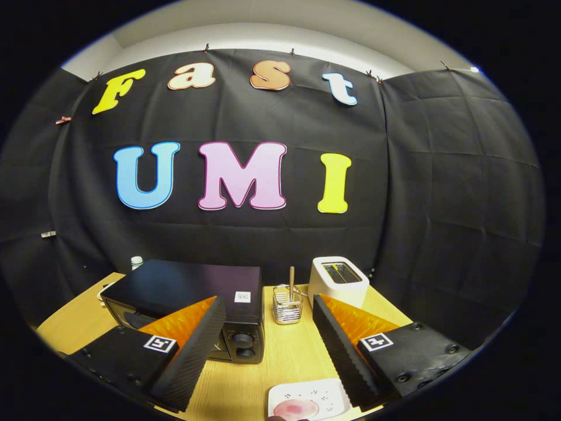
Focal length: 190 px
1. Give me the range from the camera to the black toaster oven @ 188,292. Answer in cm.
29.8 centimeters
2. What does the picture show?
A fisheye view of an open gripper over a wooden table with a black oven-like appliance, a white toaster, a metal rack and a white plate, in front of a black curtain with colourful letters.
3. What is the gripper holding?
Nothing, it's open and empty.
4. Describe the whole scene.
A gripper with two orange and black fingers, each with a square marker beside it, reaches over a light wooden table. On the table are a black box-shaped appliance with knobs, a small metal wire rack, a white toaster and a white plate with a pink design. Behind it hangs a black curtain with colourful letters spelling "Fast UMI".
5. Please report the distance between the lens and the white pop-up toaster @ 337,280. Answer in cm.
44.9 centimeters
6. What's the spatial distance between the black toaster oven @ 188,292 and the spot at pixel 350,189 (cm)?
85.1 centimeters
